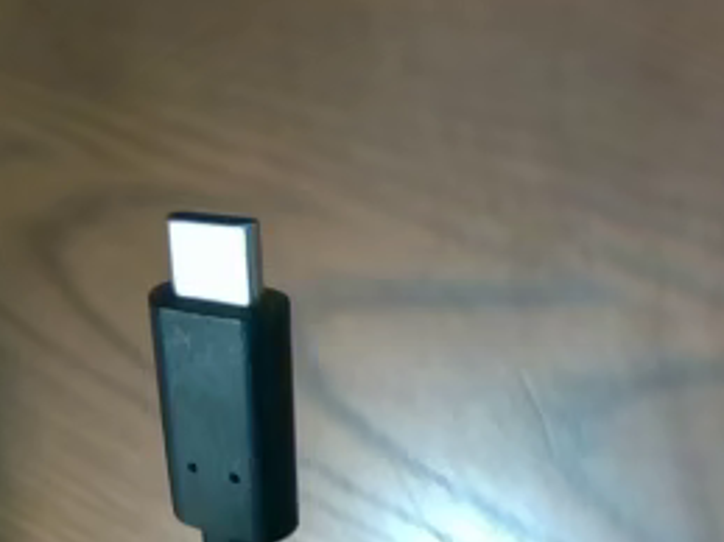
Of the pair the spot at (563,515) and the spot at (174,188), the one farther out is the spot at (174,188).
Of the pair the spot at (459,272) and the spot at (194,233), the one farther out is the spot at (459,272).
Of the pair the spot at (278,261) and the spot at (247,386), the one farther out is the spot at (278,261).
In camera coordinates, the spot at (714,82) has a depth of 26 cm.
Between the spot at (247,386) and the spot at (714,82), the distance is 21 cm.
